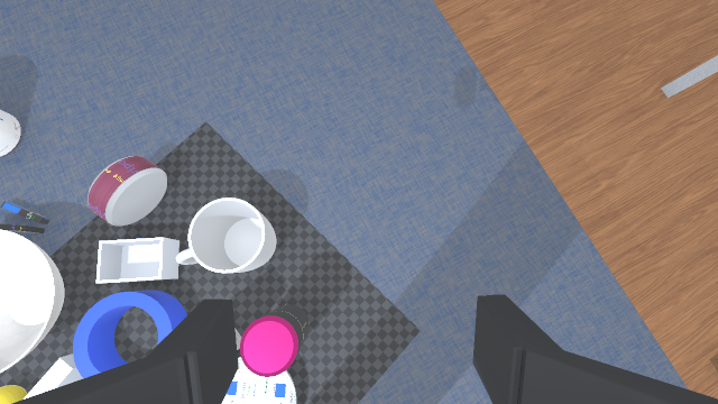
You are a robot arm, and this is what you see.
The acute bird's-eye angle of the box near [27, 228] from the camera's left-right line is 3 degrees.
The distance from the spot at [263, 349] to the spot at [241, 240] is 18 centimeters.
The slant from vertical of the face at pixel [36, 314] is 90 degrees.
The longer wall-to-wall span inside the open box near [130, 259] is 7 centimeters.
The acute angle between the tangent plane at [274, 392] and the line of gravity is 90 degrees.
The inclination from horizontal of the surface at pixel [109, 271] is 90 degrees.
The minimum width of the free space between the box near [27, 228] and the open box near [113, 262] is 10 centimeters.
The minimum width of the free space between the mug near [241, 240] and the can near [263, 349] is 5 centimeters.
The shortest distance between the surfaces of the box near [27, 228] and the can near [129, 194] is 9 centimeters.
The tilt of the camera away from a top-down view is 12 degrees.
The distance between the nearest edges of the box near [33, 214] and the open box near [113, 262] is 10 centimeters.
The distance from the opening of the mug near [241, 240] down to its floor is 10 centimeters.
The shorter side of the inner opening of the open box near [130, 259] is 4 centimeters.
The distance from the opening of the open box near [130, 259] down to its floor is 4 centimeters.
